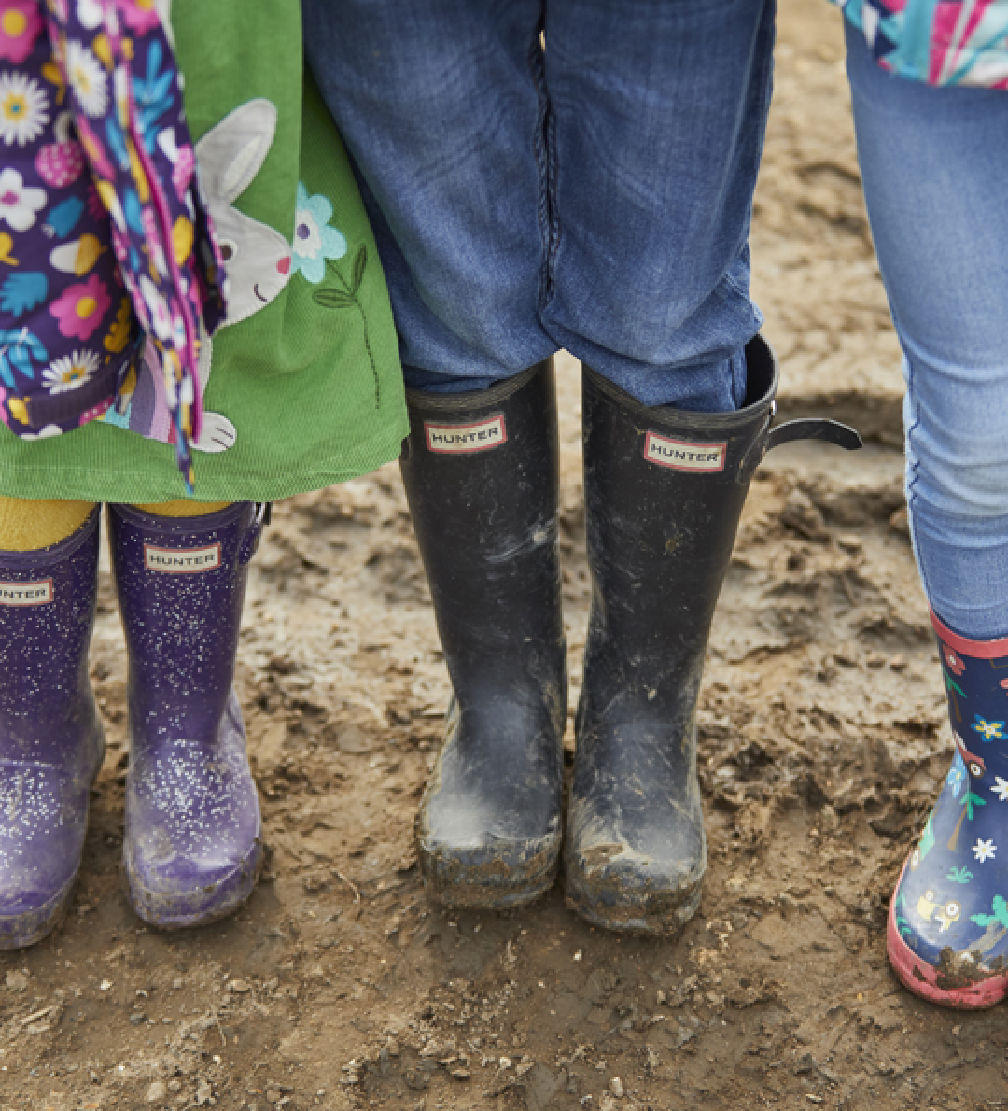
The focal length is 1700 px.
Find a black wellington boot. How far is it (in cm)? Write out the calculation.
Position in the image: (654, 639)
Opposite edges: (615, 925), (755, 342)
Size in the image = sqrt((755 - 615)^2 + (925 - 342)^2) = 600 px
True size: about 30.5 cm
Distance from the camera = focal length * true size / size in the image = 1700 * 30.5 / 600 = 86.4 cm
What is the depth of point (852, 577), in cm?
112.3
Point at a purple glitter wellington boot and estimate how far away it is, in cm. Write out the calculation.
Position in the image: (187, 712)
Opposite edges: (180, 518), (191, 925)
Size in the image = sqrt((191 - 180)^2 + (925 - 518)^2) = 407 px
True size: about 20.9 cm
Distance from the camera = focal length * true size / size in the image = 1700 * 20.9 / 407 = 87.3 cm
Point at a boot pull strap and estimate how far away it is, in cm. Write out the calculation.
Position in the image: (798, 434)
Opposite edges: (745, 456), (852, 428)
Size in the image = sqrt((852 - 745)^2 + (456 - 428)^2) = 111 px
True size: about 5.6 cm
Distance from the camera = focal length * true size / size in the image = 1700 * 5.6 / 111 = 85.8 cm
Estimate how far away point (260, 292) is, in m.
0.70
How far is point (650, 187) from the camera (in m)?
0.72
